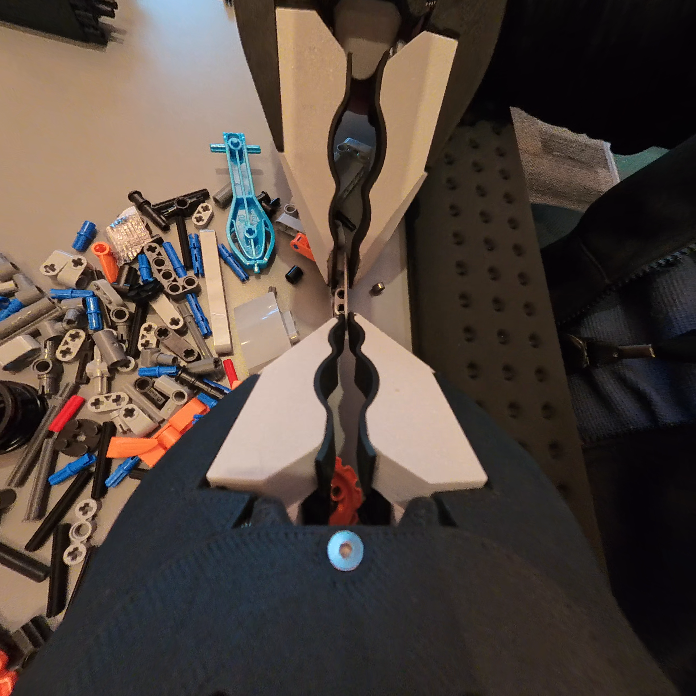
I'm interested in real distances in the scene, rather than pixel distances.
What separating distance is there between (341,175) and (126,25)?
16.9cm

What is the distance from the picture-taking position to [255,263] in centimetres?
16.1

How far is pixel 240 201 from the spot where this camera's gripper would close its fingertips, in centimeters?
9.4

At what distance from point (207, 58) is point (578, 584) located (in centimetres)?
31.1

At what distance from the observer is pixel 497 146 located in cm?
22.2

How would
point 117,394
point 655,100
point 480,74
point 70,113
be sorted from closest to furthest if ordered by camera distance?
point 480,74 → point 117,394 → point 70,113 → point 655,100

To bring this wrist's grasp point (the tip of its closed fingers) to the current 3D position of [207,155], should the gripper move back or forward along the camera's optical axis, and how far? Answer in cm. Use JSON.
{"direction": "forward", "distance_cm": 2.9}

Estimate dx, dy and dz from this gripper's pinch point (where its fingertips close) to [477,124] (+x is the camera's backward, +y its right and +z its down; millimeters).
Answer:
(-70, 98, -154)

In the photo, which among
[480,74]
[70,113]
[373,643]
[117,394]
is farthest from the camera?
[70,113]

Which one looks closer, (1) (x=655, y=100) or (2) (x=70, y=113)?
(2) (x=70, y=113)

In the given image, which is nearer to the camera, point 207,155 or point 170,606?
point 170,606

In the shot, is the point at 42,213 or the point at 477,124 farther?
the point at 477,124

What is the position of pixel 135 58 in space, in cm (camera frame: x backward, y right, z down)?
(-18.5, -13.5, -18.3)

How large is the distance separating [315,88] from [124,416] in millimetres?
155

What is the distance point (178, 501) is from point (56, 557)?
108 millimetres

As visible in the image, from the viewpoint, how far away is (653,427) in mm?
164

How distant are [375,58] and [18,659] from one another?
26.8 centimetres

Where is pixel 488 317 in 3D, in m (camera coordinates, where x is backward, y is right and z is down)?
(-0.178, 0.086, -0.018)

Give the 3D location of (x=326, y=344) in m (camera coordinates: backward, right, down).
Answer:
(-0.109, -0.008, -0.001)

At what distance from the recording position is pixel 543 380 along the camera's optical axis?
17.5 cm

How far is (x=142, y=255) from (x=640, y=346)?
0.28 m

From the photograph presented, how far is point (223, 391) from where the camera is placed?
14.1cm

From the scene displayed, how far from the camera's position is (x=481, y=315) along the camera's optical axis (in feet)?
0.58

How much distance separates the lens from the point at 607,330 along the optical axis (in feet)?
0.64

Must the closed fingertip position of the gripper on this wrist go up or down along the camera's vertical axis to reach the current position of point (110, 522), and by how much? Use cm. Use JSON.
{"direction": "down", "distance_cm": 8.9}

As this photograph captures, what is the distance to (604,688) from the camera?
0.119 ft

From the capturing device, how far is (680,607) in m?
0.14
